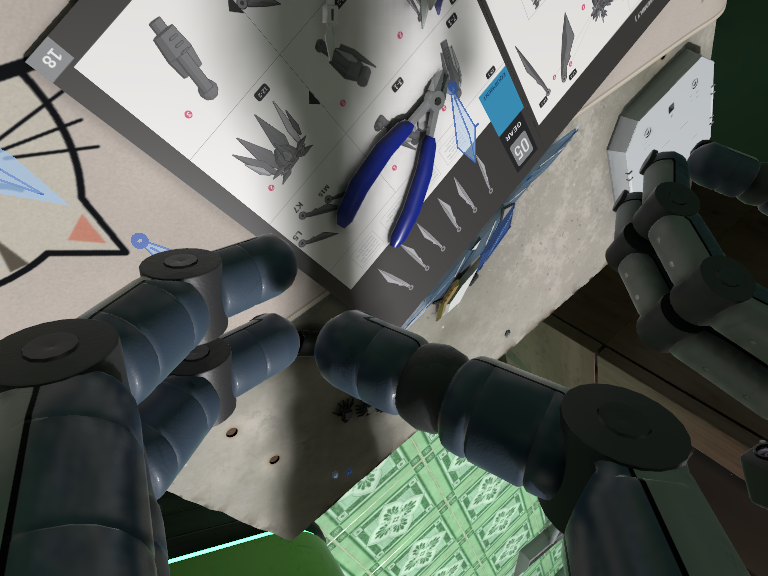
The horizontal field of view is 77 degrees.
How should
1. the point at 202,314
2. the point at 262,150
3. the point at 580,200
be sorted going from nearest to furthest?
the point at 202,314 < the point at 262,150 < the point at 580,200

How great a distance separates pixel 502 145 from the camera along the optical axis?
348 millimetres

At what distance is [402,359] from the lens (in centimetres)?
9.6

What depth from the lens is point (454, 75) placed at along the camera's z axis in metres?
0.297

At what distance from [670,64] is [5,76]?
0.484 metres

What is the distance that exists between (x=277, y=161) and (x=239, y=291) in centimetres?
16.7

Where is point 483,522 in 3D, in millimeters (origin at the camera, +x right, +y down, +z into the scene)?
(296, 697, 1435)

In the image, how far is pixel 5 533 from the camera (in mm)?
44

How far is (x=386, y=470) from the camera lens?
1005 mm

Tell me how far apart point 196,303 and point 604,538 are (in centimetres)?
7.8

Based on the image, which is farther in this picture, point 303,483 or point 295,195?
point 303,483

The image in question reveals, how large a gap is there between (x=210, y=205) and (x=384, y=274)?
13.0 centimetres

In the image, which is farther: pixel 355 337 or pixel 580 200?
pixel 580 200

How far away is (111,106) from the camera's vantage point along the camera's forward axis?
0.669ft

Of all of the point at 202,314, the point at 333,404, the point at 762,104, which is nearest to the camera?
the point at 202,314

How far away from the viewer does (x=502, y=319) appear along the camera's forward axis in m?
0.461

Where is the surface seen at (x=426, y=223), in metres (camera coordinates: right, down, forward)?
(0.030, -0.045, 0.339)

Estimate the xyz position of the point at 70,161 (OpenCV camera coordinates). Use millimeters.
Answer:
(-134, -54, 207)

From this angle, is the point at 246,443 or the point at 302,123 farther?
the point at 246,443

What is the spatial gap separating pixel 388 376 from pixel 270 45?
0.643ft

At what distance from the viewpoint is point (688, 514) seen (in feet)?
0.204

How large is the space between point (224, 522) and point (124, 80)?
21.21 inches

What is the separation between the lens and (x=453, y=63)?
0.960 ft
